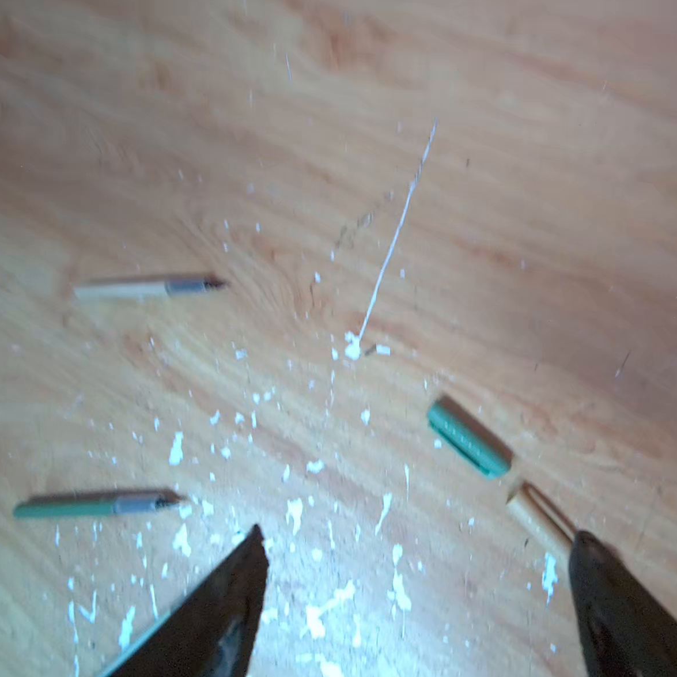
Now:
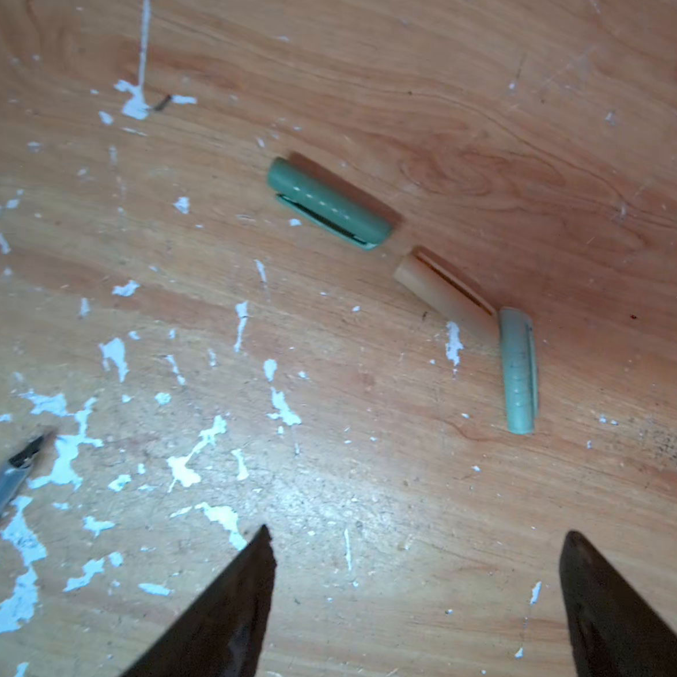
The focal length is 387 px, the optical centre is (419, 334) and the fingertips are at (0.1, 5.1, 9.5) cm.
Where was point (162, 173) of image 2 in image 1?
[358, 393]
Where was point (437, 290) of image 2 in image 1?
[540, 524]
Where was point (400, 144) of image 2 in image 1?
[523, 401]
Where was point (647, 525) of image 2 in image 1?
out of view
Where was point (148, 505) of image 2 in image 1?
[283, 643]
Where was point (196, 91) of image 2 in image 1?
[391, 345]
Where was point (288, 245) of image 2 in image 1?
[430, 460]
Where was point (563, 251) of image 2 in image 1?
[658, 515]
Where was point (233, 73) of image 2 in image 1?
[417, 337]
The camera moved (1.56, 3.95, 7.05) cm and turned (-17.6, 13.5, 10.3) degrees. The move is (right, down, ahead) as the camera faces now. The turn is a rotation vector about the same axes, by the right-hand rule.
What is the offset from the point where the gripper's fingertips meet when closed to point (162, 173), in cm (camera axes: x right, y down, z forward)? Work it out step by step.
Match in image 1: (358, 393)
Lens distortion: small, but non-square pixels can throw off triangulation
Depth ≈ 17.7 cm
Right of the camera ≈ -11.8 cm
Down from the camera ≈ -6.9 cm
Offset = (right, down, depth) - fingertips = (-11.8, -6.9, 17.7) - (0.1, 5.1, 9.5) = (-11.9, -12.0, 8.2) cm
Between the fingers? no
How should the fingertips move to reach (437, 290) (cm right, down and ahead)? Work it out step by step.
Match in image 1: (540, 524)
Lens distortion: small, but non-square pixels can throw off triangulation
Depth ≈ 18.6 cm
Right of the camera = (x - centre x) · depth / focal length = (437 - 419) · 18.6 / 387 = 0.9 cm
Down from the camera = (y - centre y) · depth / focal length = (290 - 334) · 18.6 / 387 = -2.1 cm
Offset = (right, down, depth) - fingertips = (0.9, -2.1, 18.6) - (0.1, 5.1, 9.5) = (0.8, -7.2, 9.1) cm
Between the fingers? no
